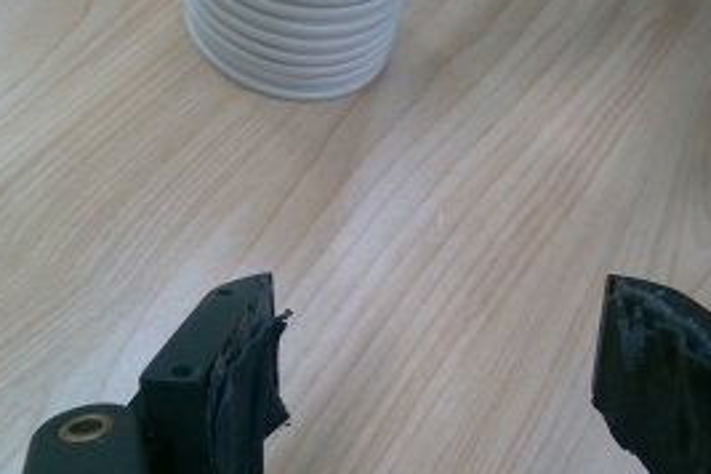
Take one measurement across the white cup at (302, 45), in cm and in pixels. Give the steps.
True size ≈ 6.3 cm
Edges: (198, 45), (392, 45)
Size in the image = 392 − 198 = 194 px
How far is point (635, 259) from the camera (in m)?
0.197
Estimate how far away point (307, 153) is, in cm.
18.5
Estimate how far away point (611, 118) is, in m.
0.222
